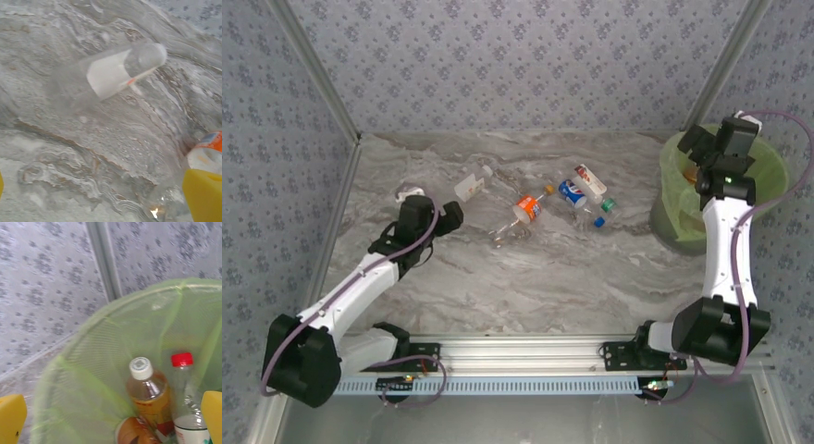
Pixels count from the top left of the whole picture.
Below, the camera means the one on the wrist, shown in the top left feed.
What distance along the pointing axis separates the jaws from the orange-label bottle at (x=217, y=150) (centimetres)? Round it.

13 centimetres.

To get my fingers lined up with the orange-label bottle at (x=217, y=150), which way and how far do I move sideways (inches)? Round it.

7 inches right.

